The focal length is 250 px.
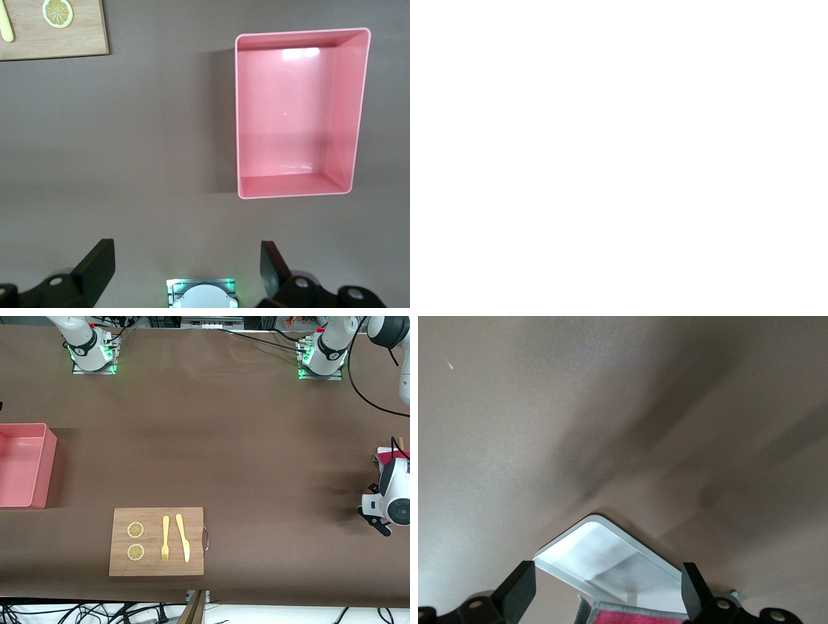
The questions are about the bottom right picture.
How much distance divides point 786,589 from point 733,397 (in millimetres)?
224

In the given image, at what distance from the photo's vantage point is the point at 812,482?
0.170 m

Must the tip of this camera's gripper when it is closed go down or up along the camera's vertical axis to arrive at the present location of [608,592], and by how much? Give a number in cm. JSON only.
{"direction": "down", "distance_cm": 7.9}

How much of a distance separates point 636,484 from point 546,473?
0.069 metres

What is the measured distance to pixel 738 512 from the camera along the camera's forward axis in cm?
19.4

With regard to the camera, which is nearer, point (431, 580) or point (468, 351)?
point (468, 351)

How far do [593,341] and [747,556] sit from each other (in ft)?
0.717

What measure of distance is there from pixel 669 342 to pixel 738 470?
96 mm

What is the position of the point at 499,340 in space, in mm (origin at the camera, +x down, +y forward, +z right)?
(-72, 134, -68)

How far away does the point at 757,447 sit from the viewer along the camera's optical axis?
0.158m

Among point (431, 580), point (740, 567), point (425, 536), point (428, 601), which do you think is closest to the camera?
point (740, 567)

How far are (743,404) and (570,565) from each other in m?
0.224

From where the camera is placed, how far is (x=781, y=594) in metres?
0.261

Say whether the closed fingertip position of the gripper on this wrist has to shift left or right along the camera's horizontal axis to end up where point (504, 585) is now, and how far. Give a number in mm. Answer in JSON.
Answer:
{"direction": "left", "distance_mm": 48}

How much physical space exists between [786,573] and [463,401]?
0.305 m

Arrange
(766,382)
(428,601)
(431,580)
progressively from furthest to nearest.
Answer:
(428,601), (431,580), (766,382)

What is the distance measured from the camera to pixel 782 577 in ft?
0.792

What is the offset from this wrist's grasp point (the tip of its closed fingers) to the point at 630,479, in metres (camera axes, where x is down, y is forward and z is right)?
(-0.057, 0.021, 0.014)

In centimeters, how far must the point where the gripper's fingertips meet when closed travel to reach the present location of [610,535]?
6.0

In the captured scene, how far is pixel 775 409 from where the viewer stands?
0.142m

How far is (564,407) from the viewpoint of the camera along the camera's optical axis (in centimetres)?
15.4

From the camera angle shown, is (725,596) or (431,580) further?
(431,580)

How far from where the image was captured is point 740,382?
0.135 m

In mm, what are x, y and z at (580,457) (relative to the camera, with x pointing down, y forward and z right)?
(-11, 176, -32)

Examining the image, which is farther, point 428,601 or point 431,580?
point 428,601

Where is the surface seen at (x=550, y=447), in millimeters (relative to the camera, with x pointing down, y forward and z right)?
(-17, 174, -52)

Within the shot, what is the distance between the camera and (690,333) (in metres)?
0.123
